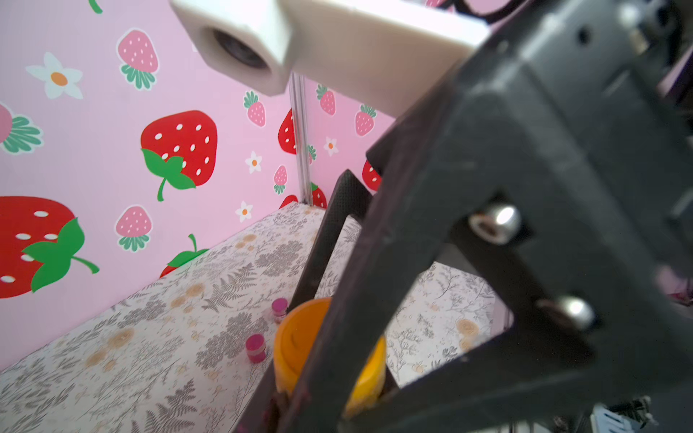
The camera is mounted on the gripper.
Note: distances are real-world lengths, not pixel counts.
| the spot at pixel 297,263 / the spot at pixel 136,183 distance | 15 inches |
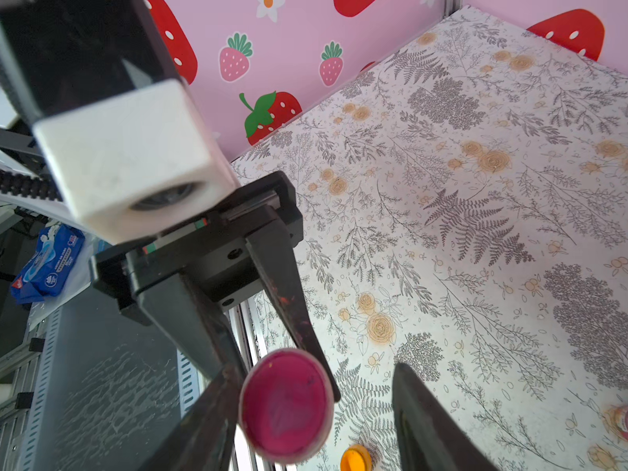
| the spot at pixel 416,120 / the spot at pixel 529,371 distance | 17 inches |
